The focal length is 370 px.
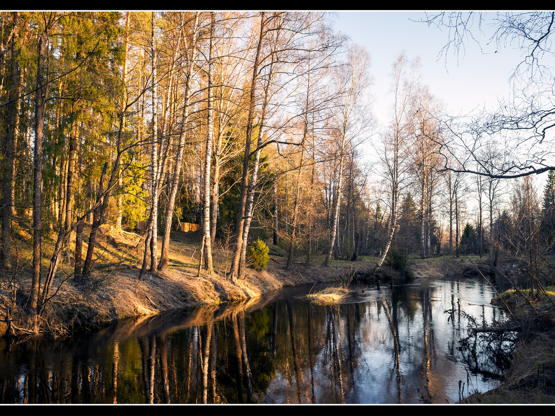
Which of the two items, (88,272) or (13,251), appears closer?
(13,251)

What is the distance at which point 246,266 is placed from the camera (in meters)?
18.2

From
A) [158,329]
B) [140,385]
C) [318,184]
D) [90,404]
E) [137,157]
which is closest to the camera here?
[90,404]

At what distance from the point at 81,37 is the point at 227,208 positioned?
15279mm

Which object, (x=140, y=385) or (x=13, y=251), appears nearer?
(x=140, y=385)

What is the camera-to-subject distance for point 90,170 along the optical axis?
43.6 ft

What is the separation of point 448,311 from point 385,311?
1.92 metres

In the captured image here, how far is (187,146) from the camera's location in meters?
13.8

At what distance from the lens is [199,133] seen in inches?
564

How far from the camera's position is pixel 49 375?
19.2 feet

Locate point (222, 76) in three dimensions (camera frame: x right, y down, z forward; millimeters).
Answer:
(-2236, -5331, 15071)

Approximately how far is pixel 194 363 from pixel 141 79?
1111cm

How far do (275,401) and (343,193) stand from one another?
2730 cm

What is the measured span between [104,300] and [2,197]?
3790 millimetres

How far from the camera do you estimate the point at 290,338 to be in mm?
9006

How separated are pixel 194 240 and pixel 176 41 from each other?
1662 centimetres

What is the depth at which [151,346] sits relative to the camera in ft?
25.3

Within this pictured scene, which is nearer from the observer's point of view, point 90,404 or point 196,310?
point 90,404

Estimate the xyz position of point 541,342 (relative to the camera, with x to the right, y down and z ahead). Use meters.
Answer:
(4.52, 2.31, 6.51)

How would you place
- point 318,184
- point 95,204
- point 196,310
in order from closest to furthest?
point 95,204 < point 196,310 < point 318,184

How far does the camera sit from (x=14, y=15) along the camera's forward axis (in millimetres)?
8417

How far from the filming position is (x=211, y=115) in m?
13.8

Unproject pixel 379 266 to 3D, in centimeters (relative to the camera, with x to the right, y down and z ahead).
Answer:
(662, 378, 2445)
